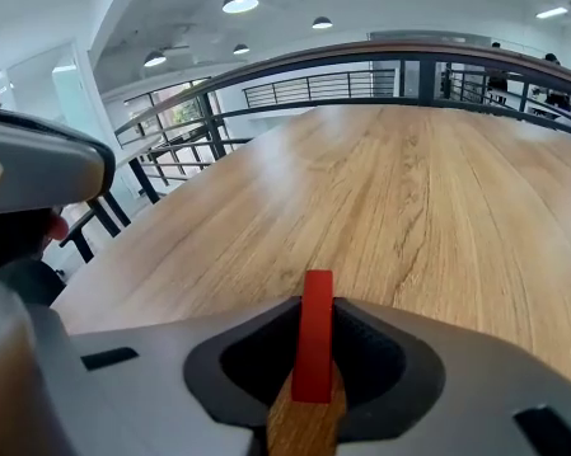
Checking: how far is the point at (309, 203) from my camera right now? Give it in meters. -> 0.206
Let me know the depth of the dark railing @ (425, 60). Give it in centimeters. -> 42.6
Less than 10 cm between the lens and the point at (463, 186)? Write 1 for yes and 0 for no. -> 0
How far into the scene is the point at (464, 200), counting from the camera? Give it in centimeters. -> 15.1
